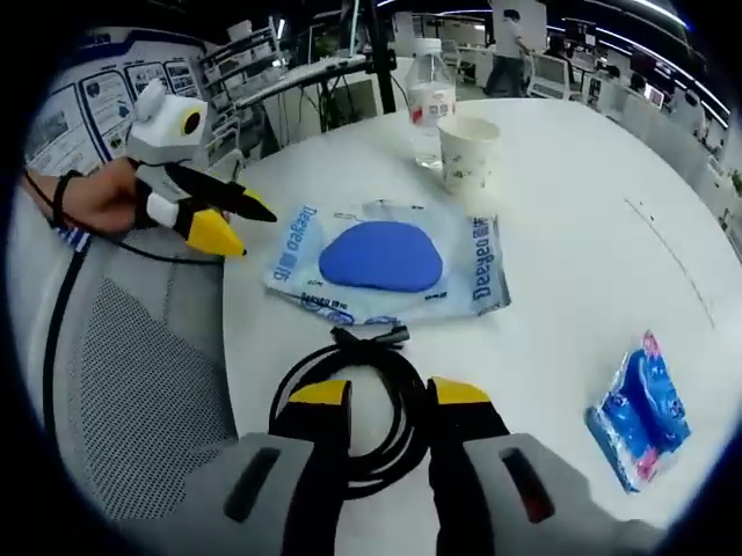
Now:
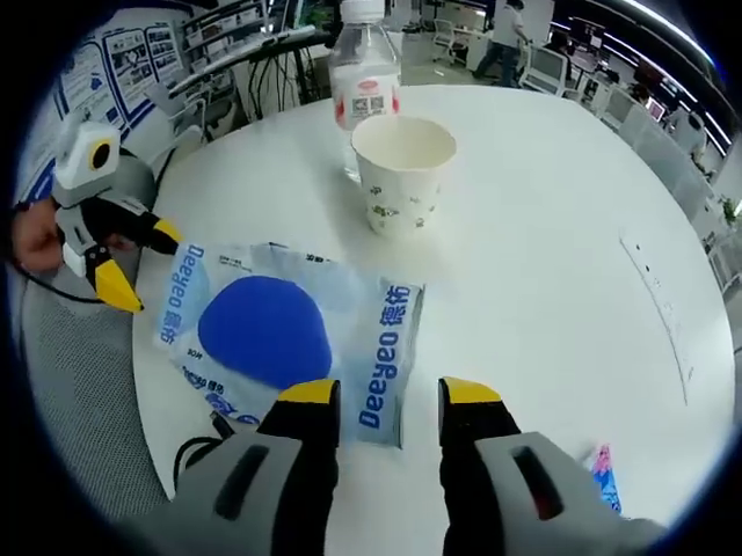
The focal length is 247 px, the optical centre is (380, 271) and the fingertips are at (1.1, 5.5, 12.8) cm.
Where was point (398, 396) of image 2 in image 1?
[499, 270]
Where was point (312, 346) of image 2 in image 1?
[426, 259]
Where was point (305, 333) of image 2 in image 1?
[419, 251]
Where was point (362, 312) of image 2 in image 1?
[458, 235]
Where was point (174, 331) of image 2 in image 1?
[288, 270]
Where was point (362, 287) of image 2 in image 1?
[455, 221]
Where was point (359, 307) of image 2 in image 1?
[456, 232]
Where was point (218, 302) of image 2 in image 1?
[339, 242]
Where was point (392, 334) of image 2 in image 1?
[484, 240]
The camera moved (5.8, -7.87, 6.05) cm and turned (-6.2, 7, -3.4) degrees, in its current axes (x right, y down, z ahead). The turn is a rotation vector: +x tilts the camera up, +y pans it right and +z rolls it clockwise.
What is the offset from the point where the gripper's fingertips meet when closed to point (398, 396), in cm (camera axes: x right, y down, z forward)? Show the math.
In image 1: (499, 270)
Lens distortion: small
With the camera's turn undone = (499, 270) rotated by (6.2, -7, 3.4) degrees = (465, 250)
Parallax in y = 250 - 396 = -146 px
Pixels from centre = 250 - 271 = -21 px
Depth = (focal length × move down - pixels from centre × move ahead) / parallax = (247 × (-7.87) - (-21) × 6.05) / (-146) = (-1943.89 - (-127.05)) / (-146) = -1816.84 / (-146) = 12.4 cm
Right of the camera ≈ 1.0 cm
Down from the camera ≈ 6.9 cm
Offset = (right, down, depth) - fingertips = (1.0, 6.9, 12.4) - (1.1, 5.5, 12.8) = (-0.1, 1.4, -0.4) cm
If I closed now, would that point be between the fingertips? maybe
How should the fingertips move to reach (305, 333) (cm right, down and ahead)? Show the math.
In image 1: (419, 251)
Lens distortion: small
With the camera's turn undone = (419, 251) rotated by (6.2, -7, 3.4) degrees = (391, 226)
Parallax in y = 226 - 333 = -107 px
Pixels from centre = 226 - 271 = -45 px
Depth = (focal length × move down - pixels from centre × move ahead) / parallax = (247 × (-7.87) - (-45) × 6.05) / (-107) = (-1943.89 - (-272.25)) / (-107) = -1671.64 / (-107) = 15.6 cm
Right of the camera ≈ -5.1 cm
Down from the camera ≈ 4.1 cm
Offset = (right, down, depth) - fingertips = (-5.1, 4.1, 15.6) - (1.1, 5.5, 12.8) = (-6.2, -1.4, 2.8) cm
If I closed now, would that point be between the fingertips? no
